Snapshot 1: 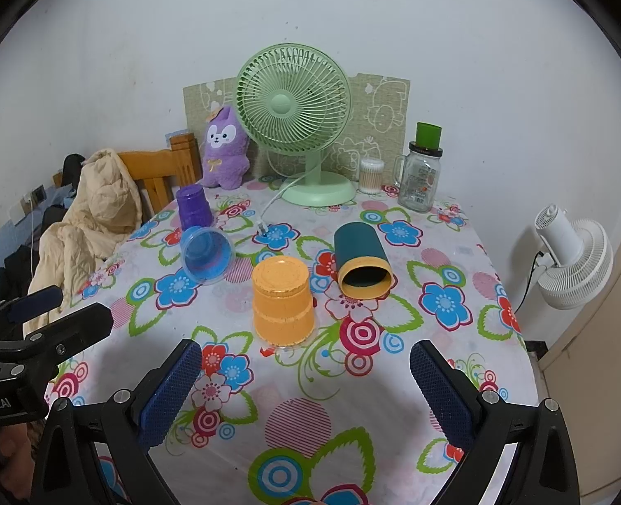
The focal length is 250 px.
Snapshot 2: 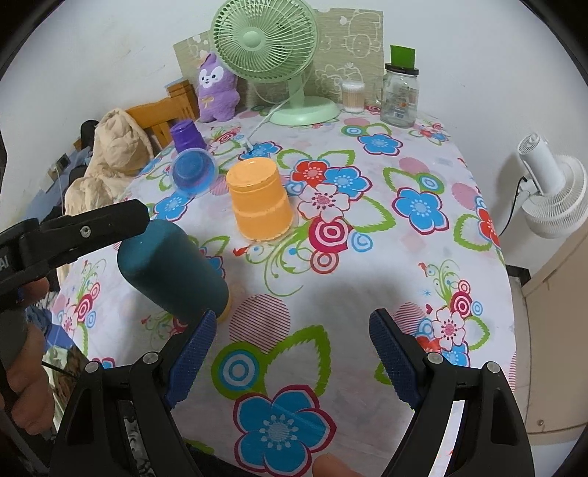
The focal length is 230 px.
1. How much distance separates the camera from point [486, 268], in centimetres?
19.4 cm.
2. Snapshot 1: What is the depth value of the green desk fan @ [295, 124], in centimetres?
38.8 cm.
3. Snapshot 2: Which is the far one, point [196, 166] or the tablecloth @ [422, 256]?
Point [196, 166].
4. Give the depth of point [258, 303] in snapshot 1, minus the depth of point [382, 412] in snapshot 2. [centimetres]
9.0 cm.
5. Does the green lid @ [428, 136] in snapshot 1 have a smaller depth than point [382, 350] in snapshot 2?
No.
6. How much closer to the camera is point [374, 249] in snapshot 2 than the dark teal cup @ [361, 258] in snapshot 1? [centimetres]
5.5 cm.
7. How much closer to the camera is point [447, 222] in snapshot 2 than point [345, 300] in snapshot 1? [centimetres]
6.8 cm.
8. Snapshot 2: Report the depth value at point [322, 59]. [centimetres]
41.9 cm.
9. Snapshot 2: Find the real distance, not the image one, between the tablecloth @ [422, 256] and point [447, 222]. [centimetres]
7.4 cm.
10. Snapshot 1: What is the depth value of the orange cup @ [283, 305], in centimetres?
22.4 cm.
